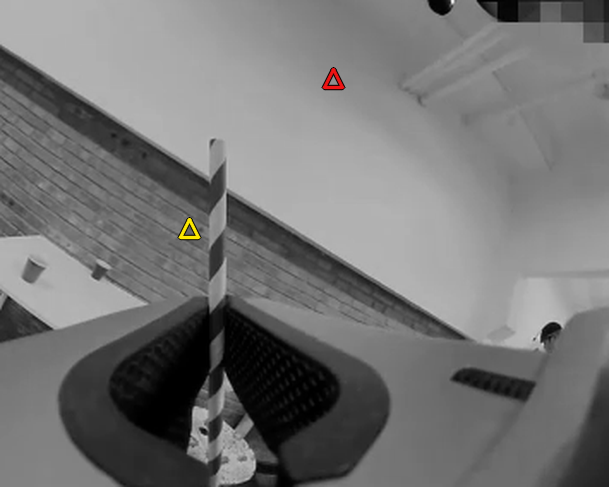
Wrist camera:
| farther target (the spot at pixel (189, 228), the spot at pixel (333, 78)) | the spot at pixel (333, 78) |
